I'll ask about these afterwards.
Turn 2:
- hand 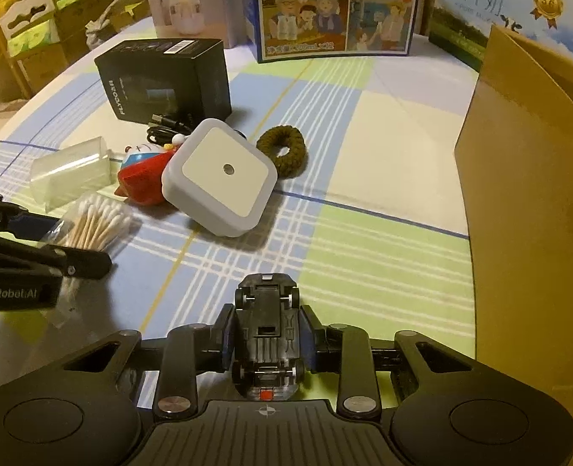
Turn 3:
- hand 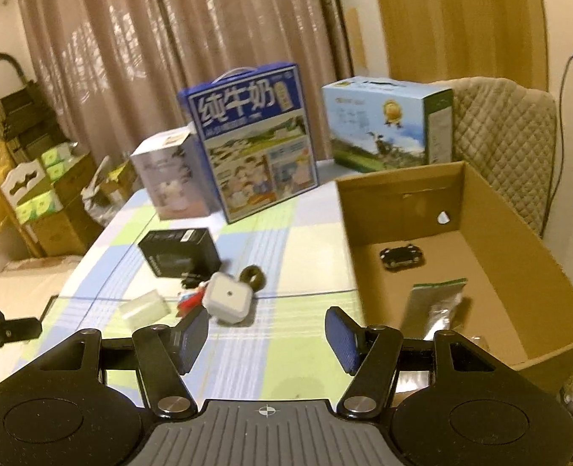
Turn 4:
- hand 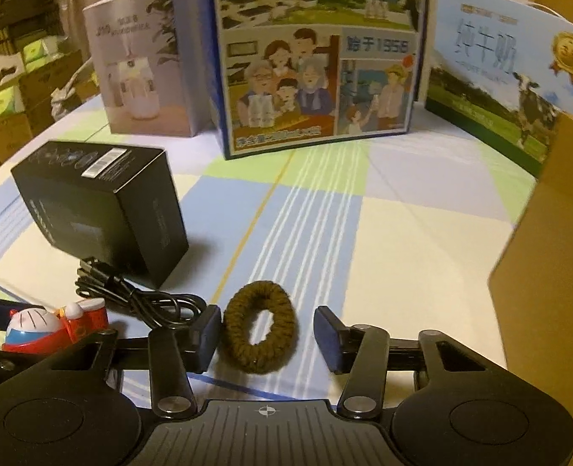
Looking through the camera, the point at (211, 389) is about 143 millimetres away.
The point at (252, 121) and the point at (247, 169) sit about 46 millimetres from each other.
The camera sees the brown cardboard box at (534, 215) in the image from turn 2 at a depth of 116 millimetres.
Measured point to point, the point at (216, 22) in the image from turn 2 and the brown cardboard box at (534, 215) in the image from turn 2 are 424 millimetres apart.
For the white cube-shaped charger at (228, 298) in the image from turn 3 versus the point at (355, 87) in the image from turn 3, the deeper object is the point at (355, 87) in the image from turn 3.
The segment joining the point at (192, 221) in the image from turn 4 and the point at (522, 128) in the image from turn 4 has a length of 382 millimetres.
